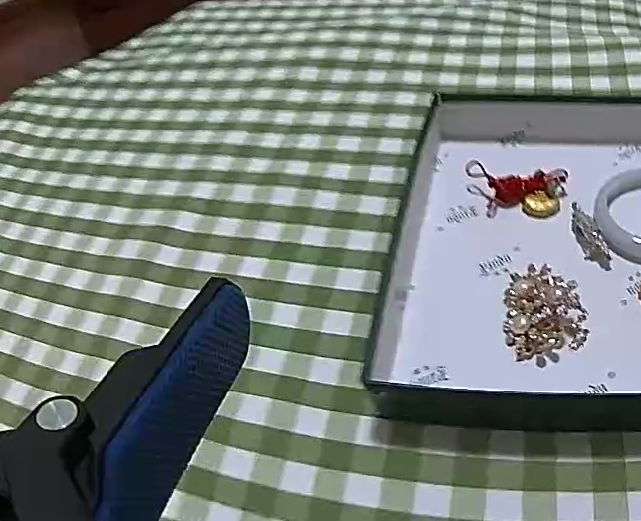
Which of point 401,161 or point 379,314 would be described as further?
point 401,161

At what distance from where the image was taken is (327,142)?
1.363ft

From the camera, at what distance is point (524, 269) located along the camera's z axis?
0.31m

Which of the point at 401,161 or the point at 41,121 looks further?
the point at 41,121

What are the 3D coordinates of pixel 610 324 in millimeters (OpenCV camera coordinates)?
(135, 35, 271)

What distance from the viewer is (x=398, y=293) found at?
0.30 m

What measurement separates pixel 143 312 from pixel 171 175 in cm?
11.9

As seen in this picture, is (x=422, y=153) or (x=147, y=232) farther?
(x=147, y=232)

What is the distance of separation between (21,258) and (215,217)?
0.485 ft

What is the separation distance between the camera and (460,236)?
13.05 inches

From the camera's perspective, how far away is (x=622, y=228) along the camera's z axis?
11.68 inches

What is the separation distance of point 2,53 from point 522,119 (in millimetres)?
2157

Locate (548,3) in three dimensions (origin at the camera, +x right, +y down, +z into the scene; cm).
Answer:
(21.3, -24.3, 51.8)

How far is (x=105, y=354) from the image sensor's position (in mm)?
324

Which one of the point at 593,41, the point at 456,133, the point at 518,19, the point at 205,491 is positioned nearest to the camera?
the point at 205,491

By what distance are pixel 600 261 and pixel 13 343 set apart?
1.117 ft

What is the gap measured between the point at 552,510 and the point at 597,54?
0.35 metres

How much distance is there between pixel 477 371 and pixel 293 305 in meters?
0.10

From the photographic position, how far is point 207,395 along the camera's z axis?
112 mm

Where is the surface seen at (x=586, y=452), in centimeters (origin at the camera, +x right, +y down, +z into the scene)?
(10.5, 8.6, 23.5)

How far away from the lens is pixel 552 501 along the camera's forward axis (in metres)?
0.23

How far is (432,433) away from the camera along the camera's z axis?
26.0 centimetres

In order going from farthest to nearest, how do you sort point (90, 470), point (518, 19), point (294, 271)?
point (518, 19) > point (294, 271) > point (90, 470)
